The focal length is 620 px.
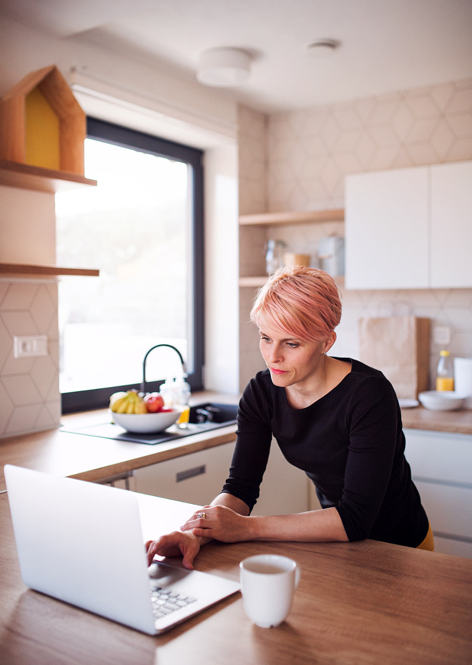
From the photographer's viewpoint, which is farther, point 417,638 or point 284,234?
point 284,234

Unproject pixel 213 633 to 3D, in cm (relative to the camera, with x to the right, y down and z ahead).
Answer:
(-3, 44, 91)

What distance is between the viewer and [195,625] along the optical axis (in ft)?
3.07

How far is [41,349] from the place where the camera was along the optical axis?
2.48 m

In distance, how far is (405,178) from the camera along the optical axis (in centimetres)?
297

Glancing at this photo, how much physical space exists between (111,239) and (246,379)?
1127 mm

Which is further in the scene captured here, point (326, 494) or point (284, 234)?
point (284, 234)

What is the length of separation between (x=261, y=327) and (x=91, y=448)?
1038 millimetres

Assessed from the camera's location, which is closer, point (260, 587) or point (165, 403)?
point (260, 587)

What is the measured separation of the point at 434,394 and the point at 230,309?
4.02 feet

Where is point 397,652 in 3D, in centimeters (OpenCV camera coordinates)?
(22, 44, 85)

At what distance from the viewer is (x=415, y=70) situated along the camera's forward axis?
3.00 metres

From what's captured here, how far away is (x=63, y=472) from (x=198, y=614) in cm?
99

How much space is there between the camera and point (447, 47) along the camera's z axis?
272cm

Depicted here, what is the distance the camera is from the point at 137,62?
2852 millimetres

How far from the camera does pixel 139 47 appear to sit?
8.88 ft

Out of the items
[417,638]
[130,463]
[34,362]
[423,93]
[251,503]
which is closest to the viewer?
[417,638]

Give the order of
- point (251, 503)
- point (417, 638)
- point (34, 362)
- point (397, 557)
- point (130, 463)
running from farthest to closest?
point (34, 362) → point (130, 463) → point (251, 503) → point (397, 557) → point (417, 638)

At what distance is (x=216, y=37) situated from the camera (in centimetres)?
261

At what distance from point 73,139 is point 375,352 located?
5.81ft

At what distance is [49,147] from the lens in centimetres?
232

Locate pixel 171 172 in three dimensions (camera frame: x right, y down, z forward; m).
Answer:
(-0.36, -0.90, 3.49)

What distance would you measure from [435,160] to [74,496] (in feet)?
9.25
